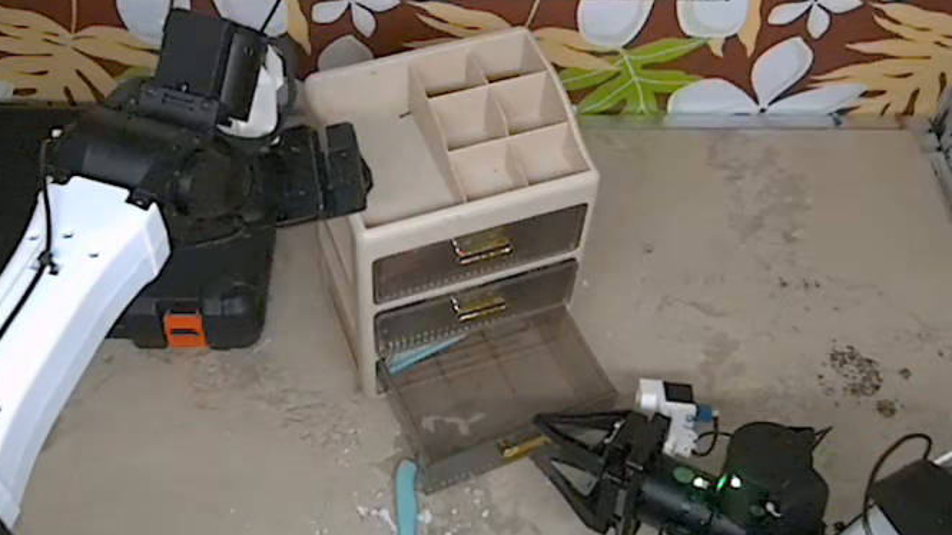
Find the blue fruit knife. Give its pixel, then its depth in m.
(410, 521), 0.920 m
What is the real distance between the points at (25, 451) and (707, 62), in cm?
93.7
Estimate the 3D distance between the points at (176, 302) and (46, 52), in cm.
39.4
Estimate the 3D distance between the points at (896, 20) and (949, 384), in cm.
40.9
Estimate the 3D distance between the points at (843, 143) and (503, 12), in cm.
43.6
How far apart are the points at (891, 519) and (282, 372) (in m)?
0.60
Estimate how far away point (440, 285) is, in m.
0.88
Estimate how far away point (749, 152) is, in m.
1.22
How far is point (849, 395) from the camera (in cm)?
101.3
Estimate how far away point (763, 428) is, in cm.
74.8
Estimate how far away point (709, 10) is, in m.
1.15
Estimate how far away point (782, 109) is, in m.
1.26
